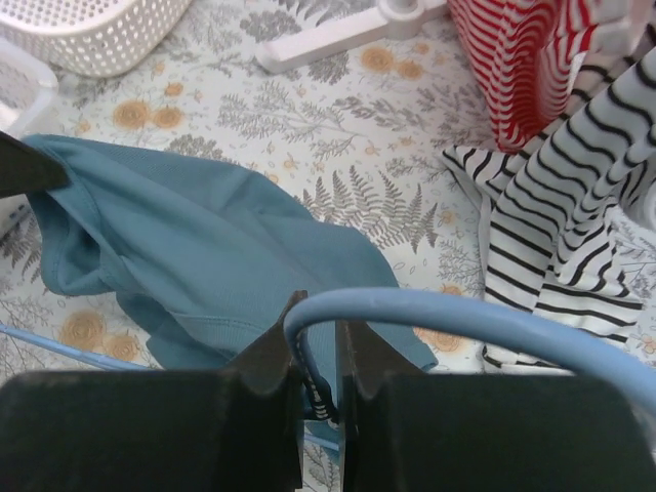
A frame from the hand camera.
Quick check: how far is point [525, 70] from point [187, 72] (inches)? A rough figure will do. 14
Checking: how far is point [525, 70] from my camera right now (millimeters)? 262
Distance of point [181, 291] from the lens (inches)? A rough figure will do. 11
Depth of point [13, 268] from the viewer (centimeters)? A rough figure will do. 38
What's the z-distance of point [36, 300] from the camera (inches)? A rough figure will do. 15
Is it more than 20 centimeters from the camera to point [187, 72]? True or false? True
